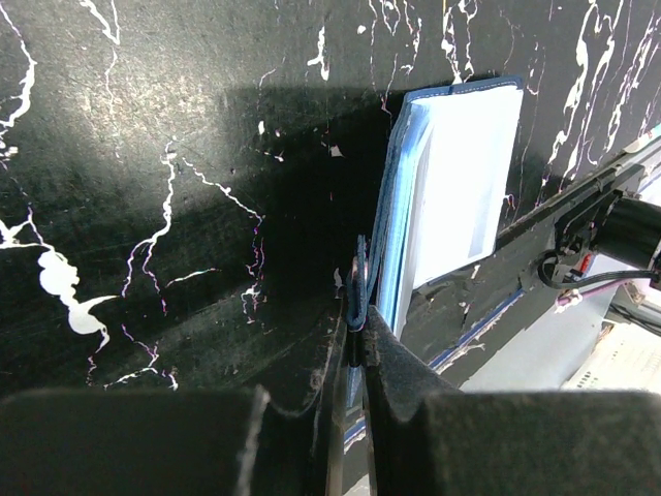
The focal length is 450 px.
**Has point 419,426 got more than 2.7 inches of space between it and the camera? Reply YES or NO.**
NO.

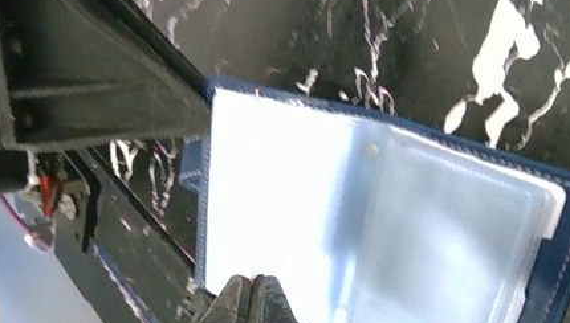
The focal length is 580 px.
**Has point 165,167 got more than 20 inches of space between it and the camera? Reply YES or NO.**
NO.

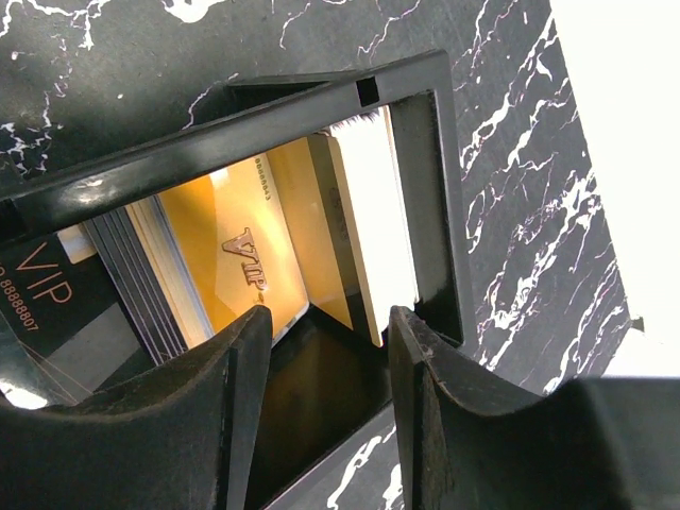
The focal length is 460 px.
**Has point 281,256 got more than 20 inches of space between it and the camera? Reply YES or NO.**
NO.

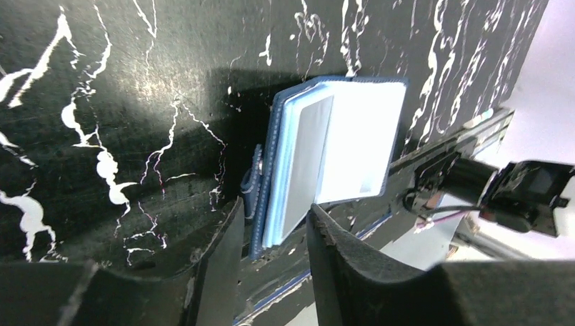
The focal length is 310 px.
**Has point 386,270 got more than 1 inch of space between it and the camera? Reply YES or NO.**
YES.

